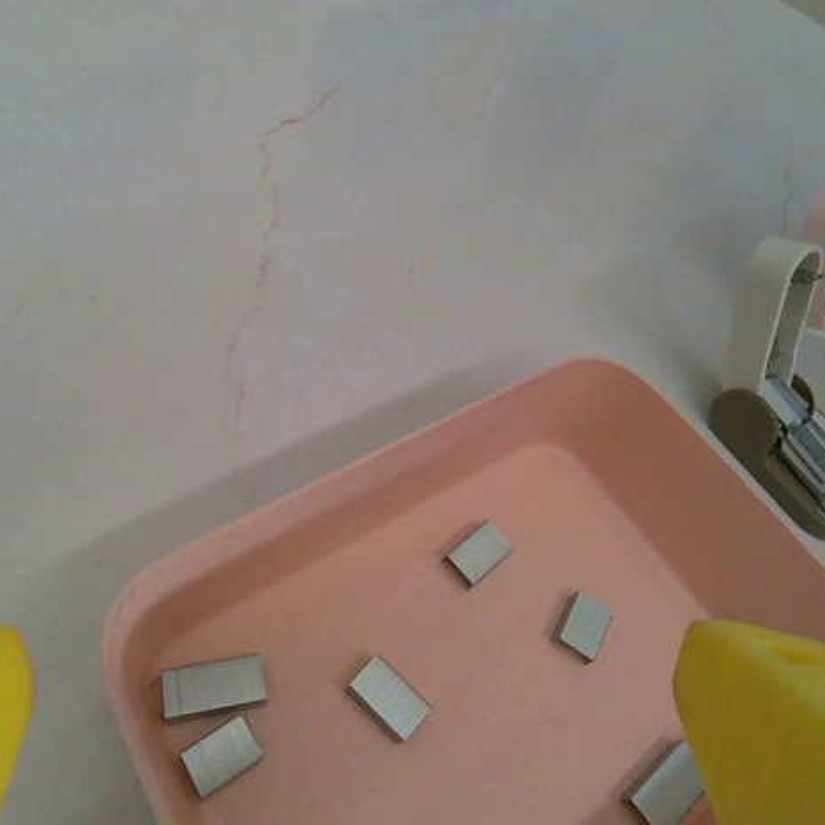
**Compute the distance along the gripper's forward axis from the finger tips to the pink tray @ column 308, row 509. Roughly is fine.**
~8 centimeters

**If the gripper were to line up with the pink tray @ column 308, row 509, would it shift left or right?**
left

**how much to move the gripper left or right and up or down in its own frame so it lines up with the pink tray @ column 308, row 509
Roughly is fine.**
left by 1 centimeter; down by 3 centimeters

